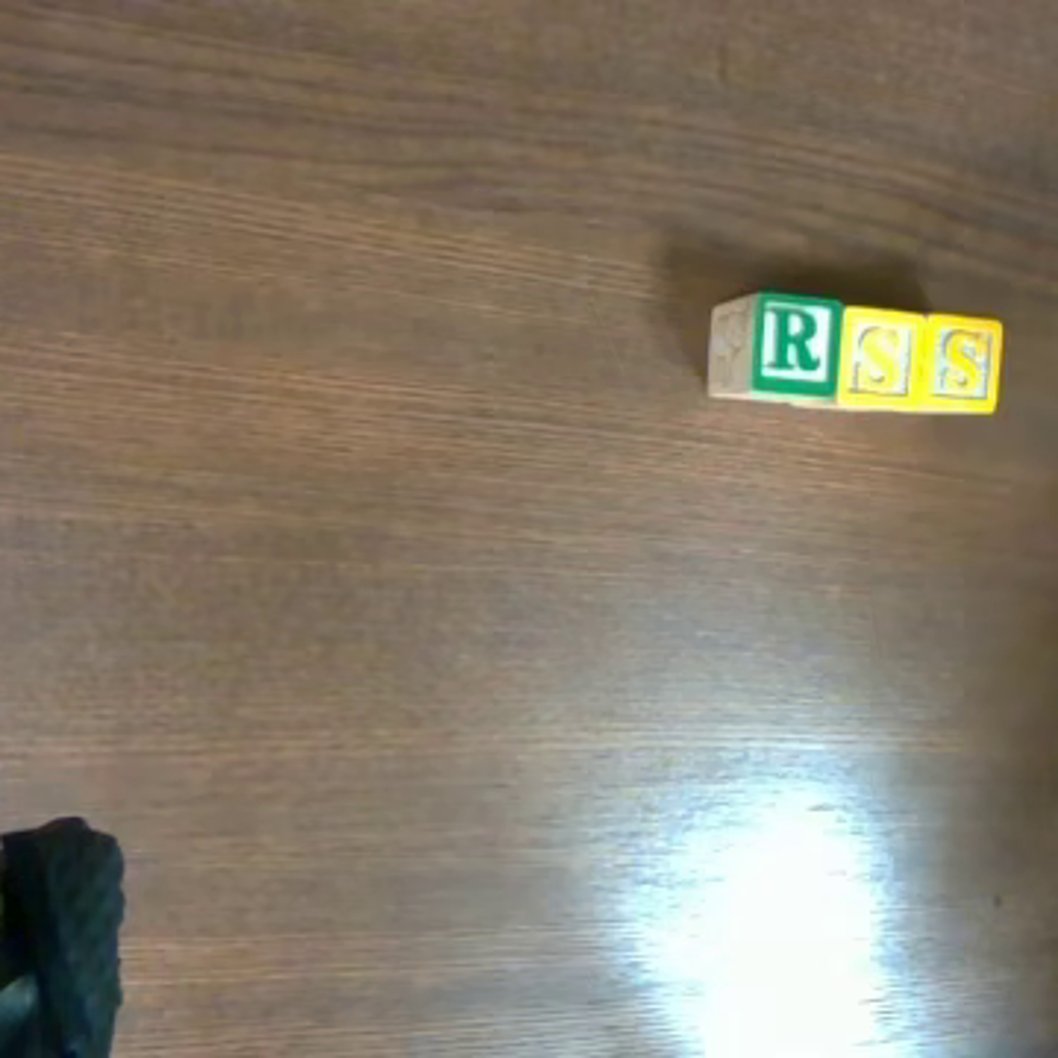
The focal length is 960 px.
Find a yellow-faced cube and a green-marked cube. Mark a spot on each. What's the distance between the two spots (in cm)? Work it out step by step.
Yellow-faced cube: at (886, 336), depth ≈ 29.9 cm
Green-marked cube: at (774, 357), depth ≈ 28.8 cm
Offset in the image plane ≈ 3.8 cm
Depth offset = 29.9 - 28.8 = 1.1 cm
Total distance = √(offset in the image plane² + depth offset²) = √(3.8² + 1.1²) = 4.0 cm
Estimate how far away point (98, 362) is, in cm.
25.9
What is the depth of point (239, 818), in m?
0.283
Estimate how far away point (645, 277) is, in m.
0.304
